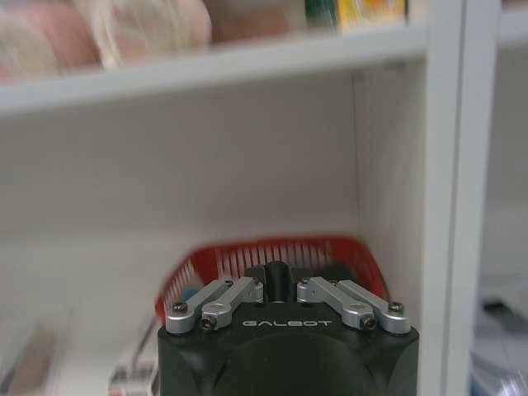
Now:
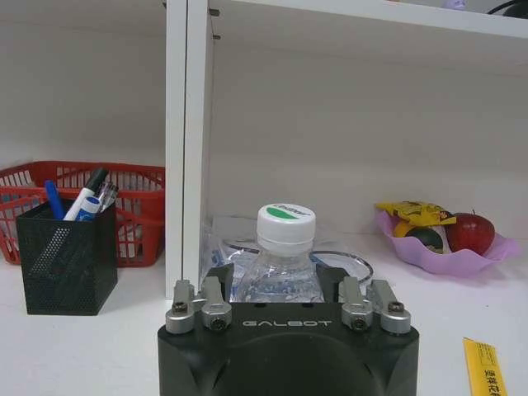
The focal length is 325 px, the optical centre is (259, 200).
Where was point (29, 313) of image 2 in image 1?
out of view
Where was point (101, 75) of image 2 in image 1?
[251, 141]
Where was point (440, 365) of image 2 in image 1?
out of view
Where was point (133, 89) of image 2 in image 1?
[288, 150]
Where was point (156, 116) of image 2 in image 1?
[317, 176]
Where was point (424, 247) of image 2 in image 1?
out of view
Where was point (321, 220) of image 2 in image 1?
out of view
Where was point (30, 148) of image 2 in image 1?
[185, 231]
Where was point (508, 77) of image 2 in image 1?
out of view
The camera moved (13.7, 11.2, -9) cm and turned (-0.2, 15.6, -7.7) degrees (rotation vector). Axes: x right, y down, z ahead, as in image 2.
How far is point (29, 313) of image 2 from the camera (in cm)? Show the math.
Match in image 1: out of view, so can't triangulate
Depth ~ 34.0 cm
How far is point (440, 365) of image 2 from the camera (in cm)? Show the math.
Match in image 1: out of view, so can't triangulate
Depth ~ 32.0 cm
